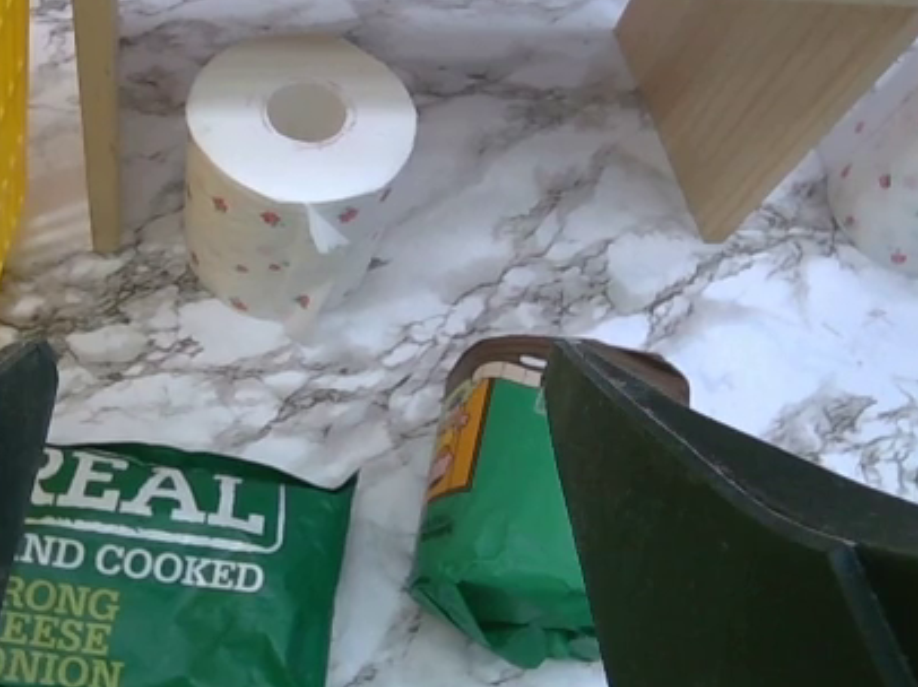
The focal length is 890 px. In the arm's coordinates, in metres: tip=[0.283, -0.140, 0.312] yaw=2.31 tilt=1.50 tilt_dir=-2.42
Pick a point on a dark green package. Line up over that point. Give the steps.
Dark green package: pixel (496, 566)
Going straight down, the gripper lands at: (211, 670)
Error right in the image ~ 0.104 m
Error up in the image ~ 0.030 m
Image right, in the arm's axes = (cos(yaw), sin(yaw)) = (cos(2.31), sin(2.31)) = (-0.674, 0.739)
Image up, in the arm's axes = (-sin(yaw), cos(yaw)) = (-0.739, -0.674)
Move = error right * image right + error up * image up = 0.104 * (-0.674, 0.739) + 0.030 * (-0.739, -0.674) = (-0.092, 0.057) m
Goal = tip + move = (0.283, -0.140) + (-0.092, 0.057) = (0.191, -0.083) m
Distance to move = sqrt((-0.092)**2 + 0.057**2) = 0.108 m
Lined up before moving (within 0.02 m)? 0.108 >= 0.02, so no
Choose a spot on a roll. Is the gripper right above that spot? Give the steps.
Roll: pixel (299, 125)
Going straight down, the gripper lands at: (211, 670)
Error right in the image ~ 0.022 m
Error up in the image ~ 0.235 m
Image right, in the arm's axes = (cos(yaw), sin(yaw)) = (cos(2.31), sin(2.31)) = (-0.674, 0.739)
Image up, in the arm's axes = (-sin(yaw), cos(yaw)) = (-0.739, -0.674)
Move = error right * image right + error up * image up = 0.022 * (-0.674, 0.739) + 0.235 * (-0.739, -0.674) = (-0.188, -0.142) m
Goal = tip + move = (0.283, -0.140) + (-0.188, -0.142) = (0.095, -0.282) m
Distance to move = sqrt((-0.188)**2 + (-0.142)**2) = 0.236 m
Lined up (within 0.02 m)? 0.236 >= 0.02, so no
